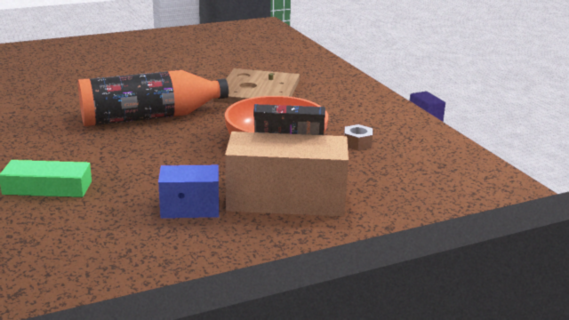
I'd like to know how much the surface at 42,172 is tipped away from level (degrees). Approx. 2°.
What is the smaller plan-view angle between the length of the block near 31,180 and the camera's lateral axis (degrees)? Approx. 1°.
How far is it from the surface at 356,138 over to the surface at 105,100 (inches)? Approx. 14 inches.
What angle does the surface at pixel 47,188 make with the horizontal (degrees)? Approx. 90°.
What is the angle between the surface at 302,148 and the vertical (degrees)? Approx. 90°.
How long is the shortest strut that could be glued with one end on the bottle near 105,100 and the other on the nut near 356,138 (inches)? Approx. 8 inches.
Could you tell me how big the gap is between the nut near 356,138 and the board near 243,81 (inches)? Approx. 6 inches.
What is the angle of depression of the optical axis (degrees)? Approx. 26°.
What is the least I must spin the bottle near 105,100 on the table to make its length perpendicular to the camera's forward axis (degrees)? Approx. 20°.
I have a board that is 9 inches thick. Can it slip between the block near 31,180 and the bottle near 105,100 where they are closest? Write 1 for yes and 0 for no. 0
